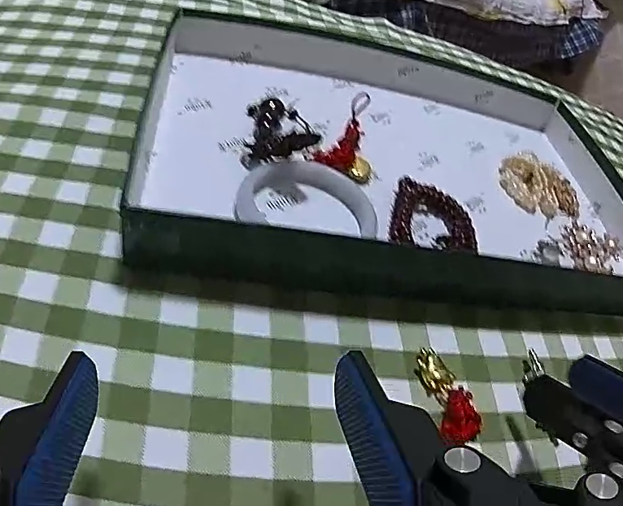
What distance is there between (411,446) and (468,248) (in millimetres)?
186

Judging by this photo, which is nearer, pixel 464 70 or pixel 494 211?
pixel 494 211

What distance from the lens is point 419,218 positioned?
0.893ft

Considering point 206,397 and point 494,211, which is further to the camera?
point 494,211

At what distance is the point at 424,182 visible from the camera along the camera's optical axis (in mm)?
298

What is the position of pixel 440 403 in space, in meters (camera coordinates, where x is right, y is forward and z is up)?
(0.055, 0.196, -0.061)

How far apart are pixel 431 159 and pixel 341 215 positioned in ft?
0.331

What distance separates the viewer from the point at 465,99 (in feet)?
1.268

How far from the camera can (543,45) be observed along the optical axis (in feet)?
3.938

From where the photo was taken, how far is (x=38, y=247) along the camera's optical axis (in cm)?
18.9

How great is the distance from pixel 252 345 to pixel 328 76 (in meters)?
0.241

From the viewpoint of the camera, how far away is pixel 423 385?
20.0 centimetres

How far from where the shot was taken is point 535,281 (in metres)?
0.229

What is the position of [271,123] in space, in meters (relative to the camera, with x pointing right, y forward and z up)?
(-0.022, 0.276, 0.073)

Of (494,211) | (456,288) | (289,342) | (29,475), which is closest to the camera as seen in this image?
(29,475)

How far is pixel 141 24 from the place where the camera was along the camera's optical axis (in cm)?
35.6

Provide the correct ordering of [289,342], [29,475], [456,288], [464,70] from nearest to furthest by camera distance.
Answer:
[29,475], [289,342], [456,288], [464,70]

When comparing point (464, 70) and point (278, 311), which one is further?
point (464, 70)

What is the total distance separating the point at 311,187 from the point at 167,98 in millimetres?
107

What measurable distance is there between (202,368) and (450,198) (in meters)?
0.171

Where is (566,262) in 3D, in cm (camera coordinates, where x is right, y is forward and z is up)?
(16.4, 29.0, -0.7)

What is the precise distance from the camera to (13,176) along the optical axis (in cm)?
21.1

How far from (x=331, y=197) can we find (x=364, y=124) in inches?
3.45
